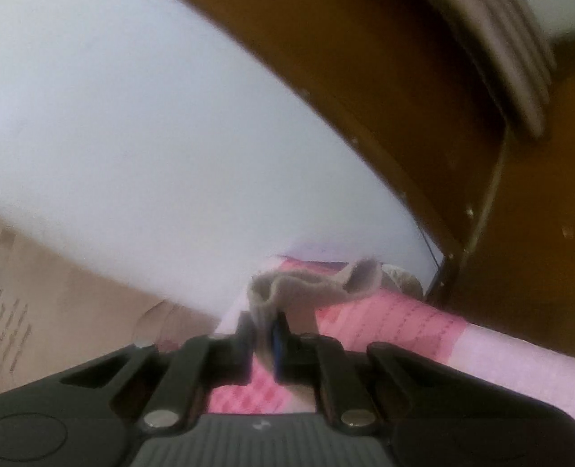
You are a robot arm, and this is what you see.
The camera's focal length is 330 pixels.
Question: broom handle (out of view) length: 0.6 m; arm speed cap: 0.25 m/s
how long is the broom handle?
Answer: 0.6 m

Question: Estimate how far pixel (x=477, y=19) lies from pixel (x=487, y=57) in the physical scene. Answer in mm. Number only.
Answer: 111

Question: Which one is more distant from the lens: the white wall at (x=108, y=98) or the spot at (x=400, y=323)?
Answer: white wall

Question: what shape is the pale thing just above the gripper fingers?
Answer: bent strip, like a hook

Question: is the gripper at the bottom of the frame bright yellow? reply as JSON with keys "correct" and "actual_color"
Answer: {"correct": false, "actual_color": "black"}

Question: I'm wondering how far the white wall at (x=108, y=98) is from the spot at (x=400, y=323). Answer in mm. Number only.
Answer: 463

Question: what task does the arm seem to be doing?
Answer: handling a pale, cloth-like item

